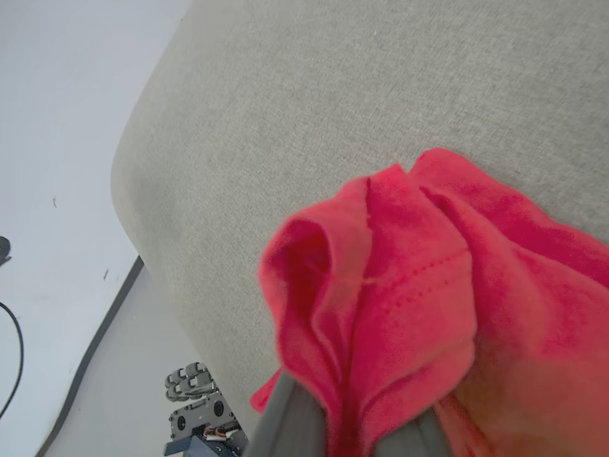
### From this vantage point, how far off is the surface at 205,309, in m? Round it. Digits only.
0.28

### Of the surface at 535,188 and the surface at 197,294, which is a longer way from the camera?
surface at 197,294

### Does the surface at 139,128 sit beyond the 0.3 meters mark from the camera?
Yep

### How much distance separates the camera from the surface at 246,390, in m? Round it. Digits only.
0.23

